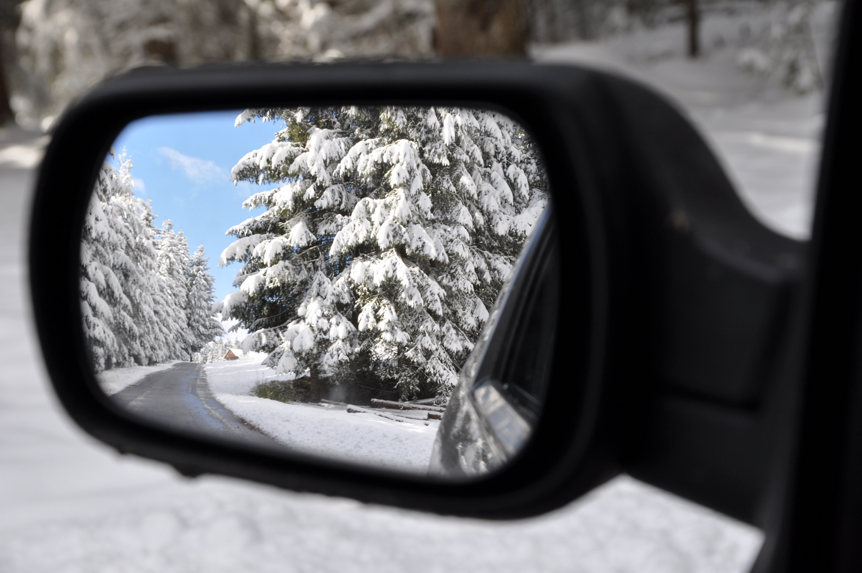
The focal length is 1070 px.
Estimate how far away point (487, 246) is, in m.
0.416
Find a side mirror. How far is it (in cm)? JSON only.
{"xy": [480, 337], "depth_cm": 43.3}
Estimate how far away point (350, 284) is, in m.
0.411
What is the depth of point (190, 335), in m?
0.452
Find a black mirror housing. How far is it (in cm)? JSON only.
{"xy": [604, 279], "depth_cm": 32.2}
